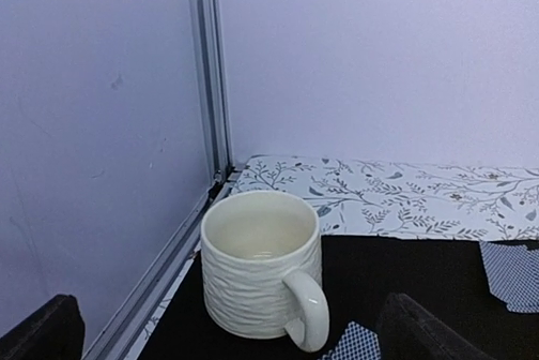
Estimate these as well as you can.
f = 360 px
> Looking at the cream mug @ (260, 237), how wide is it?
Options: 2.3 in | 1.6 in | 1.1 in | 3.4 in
3.4 in
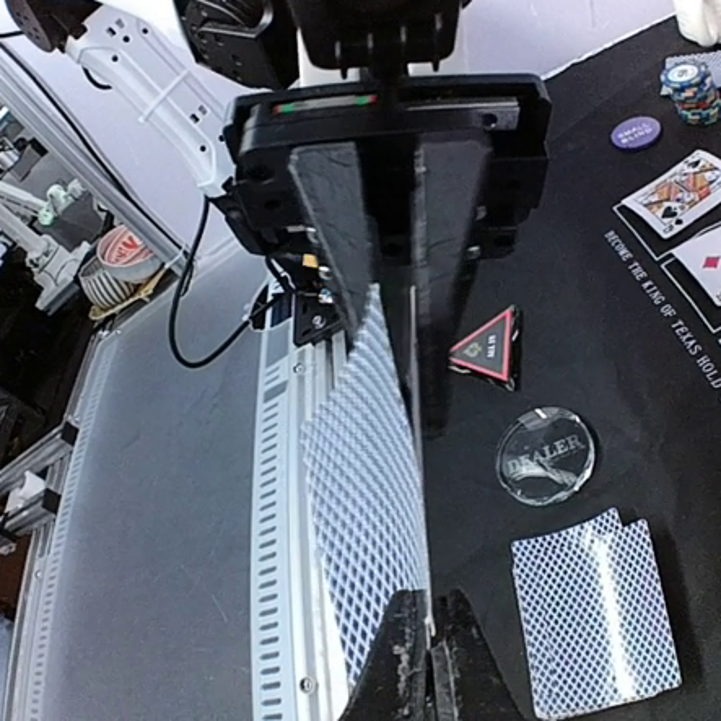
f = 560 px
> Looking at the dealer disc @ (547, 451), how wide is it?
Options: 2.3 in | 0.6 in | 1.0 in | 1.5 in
2.3 in
